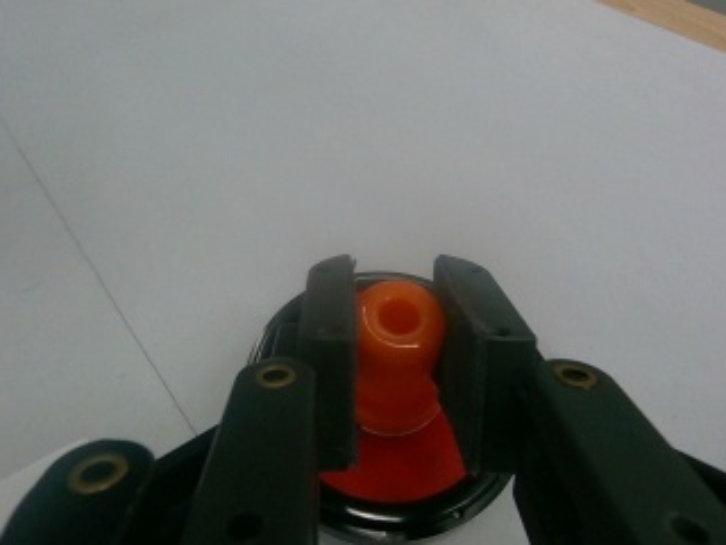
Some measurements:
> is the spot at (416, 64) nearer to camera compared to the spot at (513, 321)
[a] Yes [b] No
b
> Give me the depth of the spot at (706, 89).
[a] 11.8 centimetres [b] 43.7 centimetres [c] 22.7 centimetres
c
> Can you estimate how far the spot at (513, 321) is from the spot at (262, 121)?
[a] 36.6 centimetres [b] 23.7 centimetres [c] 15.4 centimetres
c
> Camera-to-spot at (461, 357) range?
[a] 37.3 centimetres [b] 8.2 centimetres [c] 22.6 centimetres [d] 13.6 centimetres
b
